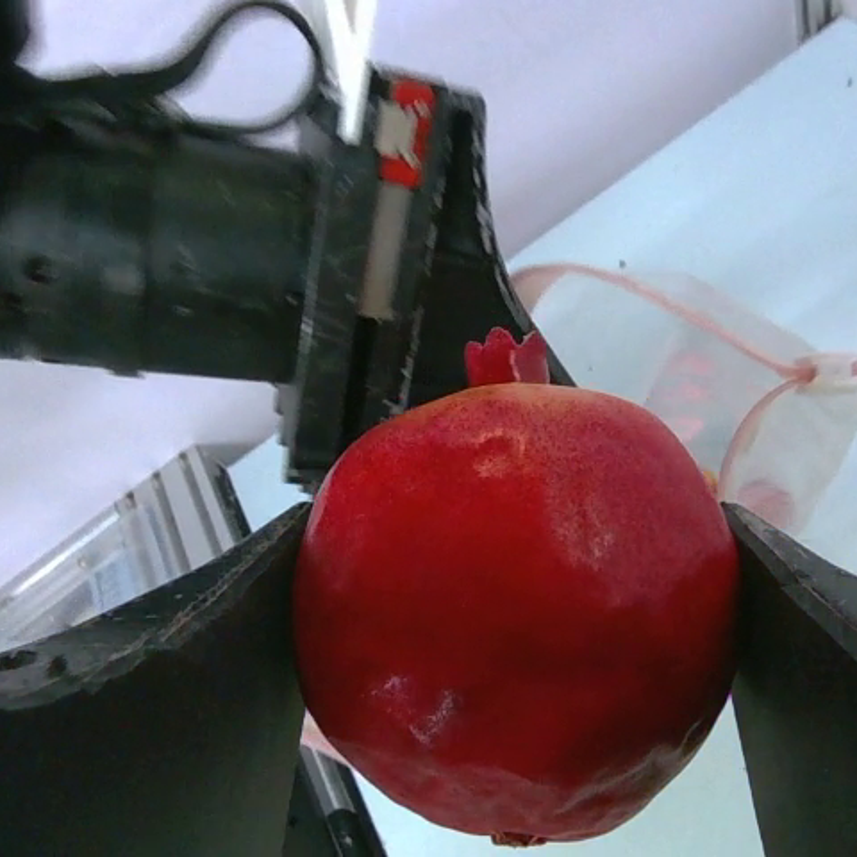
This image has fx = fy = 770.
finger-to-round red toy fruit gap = 4.9 centimeters
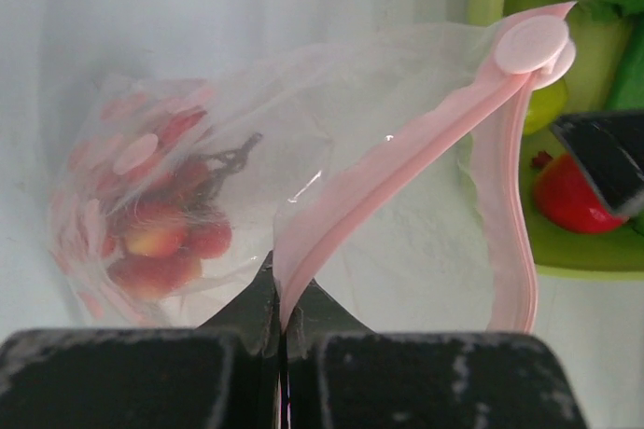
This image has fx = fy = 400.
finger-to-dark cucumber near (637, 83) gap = 39.6 centimeters
